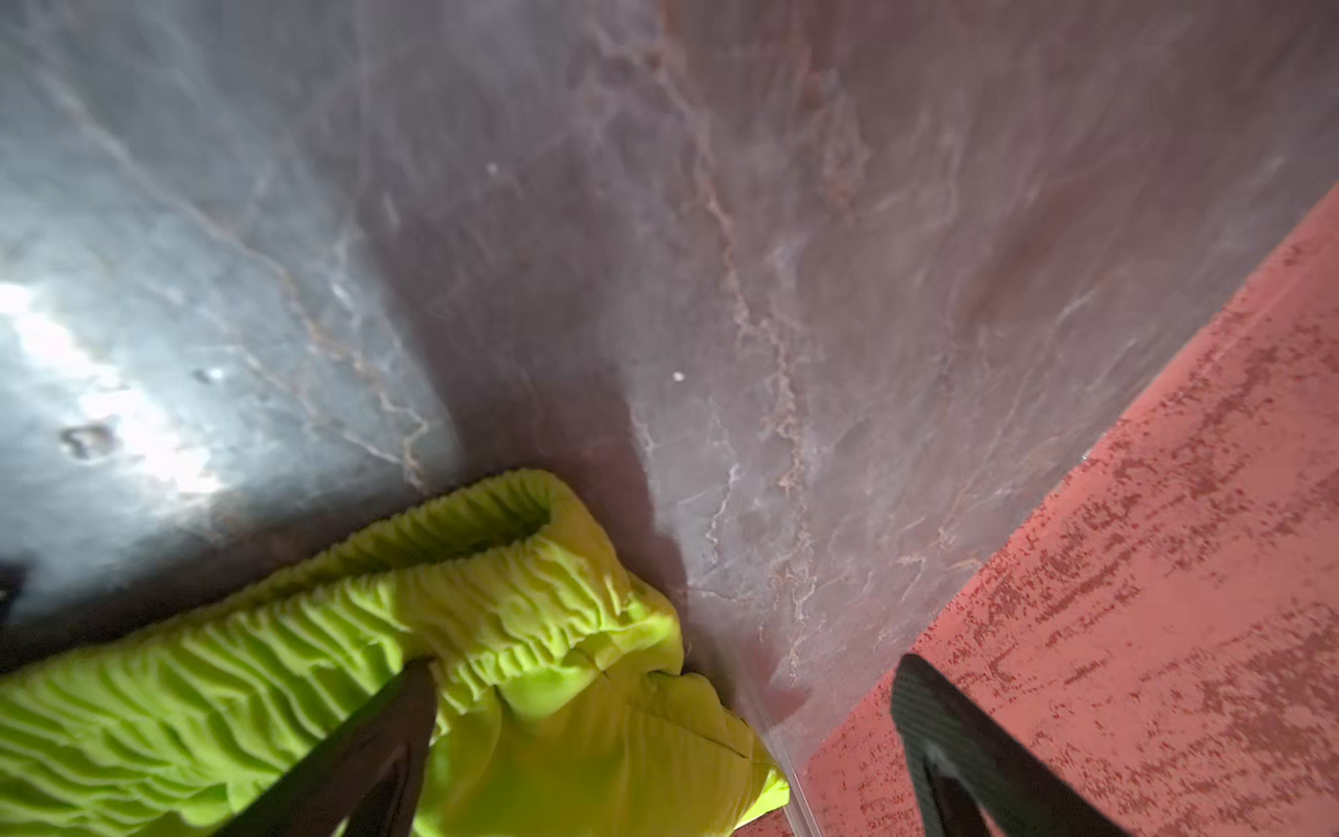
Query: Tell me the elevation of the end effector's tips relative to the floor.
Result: 4.0 cm
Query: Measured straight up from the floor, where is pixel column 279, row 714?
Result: 1.7 cm
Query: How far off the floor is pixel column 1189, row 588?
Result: 5.8 cm
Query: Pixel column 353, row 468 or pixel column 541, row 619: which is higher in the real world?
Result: pixel column 541, row 619
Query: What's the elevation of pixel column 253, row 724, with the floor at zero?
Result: 1.7 cm
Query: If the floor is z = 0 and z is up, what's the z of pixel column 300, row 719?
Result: 1.9 cm
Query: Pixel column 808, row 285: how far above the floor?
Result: 0.0 cm
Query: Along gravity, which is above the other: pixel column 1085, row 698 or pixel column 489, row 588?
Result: pixel column 1085, row 698
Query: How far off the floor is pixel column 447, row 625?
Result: 1.7 cm
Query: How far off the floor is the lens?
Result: 6.8 cm
